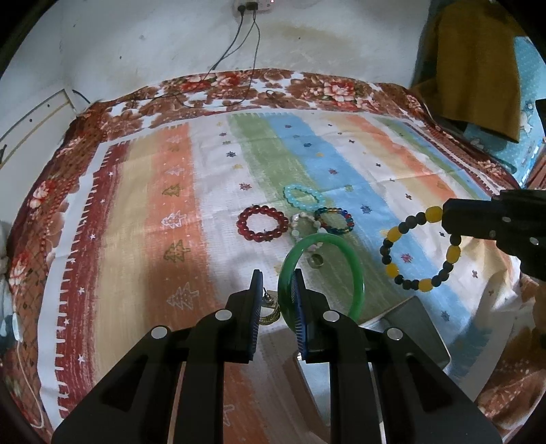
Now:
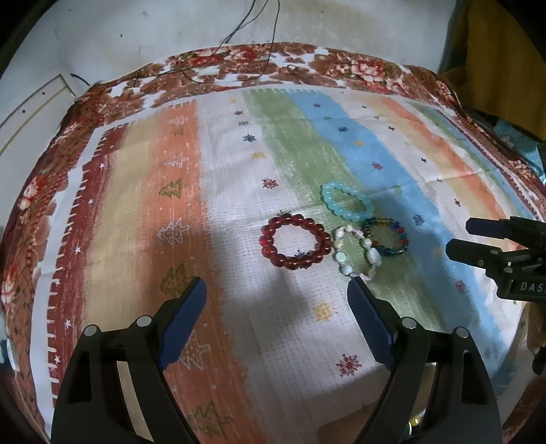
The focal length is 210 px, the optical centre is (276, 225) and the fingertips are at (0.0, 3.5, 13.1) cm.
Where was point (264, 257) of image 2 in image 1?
[239, 234]
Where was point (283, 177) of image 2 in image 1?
[256, 182]
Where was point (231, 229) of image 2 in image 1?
[216, 217]
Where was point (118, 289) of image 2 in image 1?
[129, 261]
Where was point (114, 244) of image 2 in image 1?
[127, 230]
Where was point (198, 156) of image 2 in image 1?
[192, 167]
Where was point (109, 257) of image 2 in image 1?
[122, 239]
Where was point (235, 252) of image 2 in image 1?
[219, 231]
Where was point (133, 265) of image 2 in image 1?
[142, 243]
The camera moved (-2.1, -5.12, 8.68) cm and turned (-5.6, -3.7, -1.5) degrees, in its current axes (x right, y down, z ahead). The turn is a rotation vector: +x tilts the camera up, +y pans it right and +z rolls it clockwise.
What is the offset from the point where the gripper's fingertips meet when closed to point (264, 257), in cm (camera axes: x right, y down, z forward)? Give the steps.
Same point in image 1: (239, 234)
Lens distortion: small
With the camera's turn undone = (239, 234) rotated by (5.6, 3.7, 1.5) degrees = (253, 213)
Disparity in y = 213 - 257 = -44 px
Pixels from centre = 213 - 225 = -12 px
Depth = (focal length * move down - pixels from centre * move ahead) / disparity = (210 * (-5.12) - (-12) * 8.68) / (-44) = (-1075.2 - (-104.16)) / (-44) = -971.04 / (-44) = 22.1 cm
Right of the camera = (x - centre x) * depth / focal length = (264 - 276) * 22.1 / 210 = -1.3 cm
Down from the camera = (y - centre y) * depth / focal length = (257 - 225) * 22.1 / 210 = 3.4 cm
From the fingertips = (right, down, depth) - fingertips = (-1.3, 3.4, 22.1) - (0.0, 3.5, 13.1) = (-1.3, -0.1, 9.0) cm
Is that point where the fingertips would close? no
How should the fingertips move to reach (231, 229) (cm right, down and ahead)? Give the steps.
Same point in image 1: (216, 217)
Lens distortion: small
With the camera's turn undone = (216, 217) rotated by (5.6, 3.7, 1.5) degrees = (230, 195)
Disparity in y = 195 - 229 = -34 px
Pixels from centre = 195 - 225 = -30 px
Depth = (focal length * move down - pixels from centre * move ahead) / disparity = (210 * (-5.12) - (-30) * 8.68) / (-34) = (-1075.2 - (-260.4)) / (-34) = -814.8 / (-34) = 24.0 cm
Right of the camera = (x - centre x) * depth / focal length = (231 - 276) * 24.0 / 210 = -5.1 cm
Down from the camera = (y - centre y) * depth / focal length = (229 - 225) * 24.0 / 210 = 0.5 cm
From the fingertips = (right, down, depth) - fingertips = (-5.1, 0.5, 24.0) - (0.0, 3.5, 13.1) = (-5.1, -3.0, 10.9) cm
Is that point where the fingertips would close? no
